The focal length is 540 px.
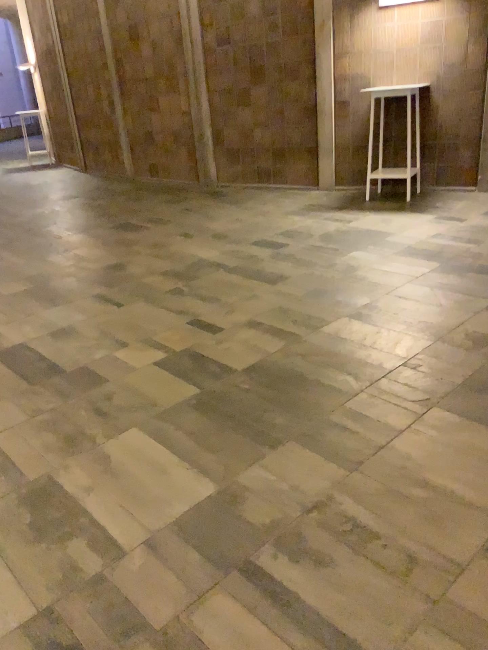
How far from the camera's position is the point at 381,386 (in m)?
2.57

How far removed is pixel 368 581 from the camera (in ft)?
5.18

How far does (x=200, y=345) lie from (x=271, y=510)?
1401 millimetres

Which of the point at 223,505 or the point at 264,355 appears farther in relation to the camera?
the point at 264,355

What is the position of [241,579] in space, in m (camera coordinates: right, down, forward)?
(0.00, 0.79, 1.63)

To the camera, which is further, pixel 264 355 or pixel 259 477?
pixel 264 355

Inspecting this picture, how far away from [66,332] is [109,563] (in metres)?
2.02

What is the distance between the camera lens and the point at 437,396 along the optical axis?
2.44m

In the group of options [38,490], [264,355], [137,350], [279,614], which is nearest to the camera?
[279,614]

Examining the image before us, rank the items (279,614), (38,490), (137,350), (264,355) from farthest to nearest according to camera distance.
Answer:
1. (137,350)
2. (264,355)
3. (38,490)
4. (279,614)

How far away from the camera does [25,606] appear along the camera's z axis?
160 centimetres

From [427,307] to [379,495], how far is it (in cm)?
174

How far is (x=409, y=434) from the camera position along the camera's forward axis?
2.21m

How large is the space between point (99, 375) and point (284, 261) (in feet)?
6.83

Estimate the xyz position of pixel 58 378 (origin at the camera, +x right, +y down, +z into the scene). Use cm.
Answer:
(-100, 33, 292)

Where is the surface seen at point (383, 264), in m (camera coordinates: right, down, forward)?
(1.10, -0.42, 4.23)

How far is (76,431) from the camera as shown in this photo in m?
2.43

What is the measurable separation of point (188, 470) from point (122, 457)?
0.30 m

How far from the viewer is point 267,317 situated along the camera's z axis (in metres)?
3.43

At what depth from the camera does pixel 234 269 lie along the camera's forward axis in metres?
4.39

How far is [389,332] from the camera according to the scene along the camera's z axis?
3.07 metres

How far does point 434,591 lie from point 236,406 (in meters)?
1.20
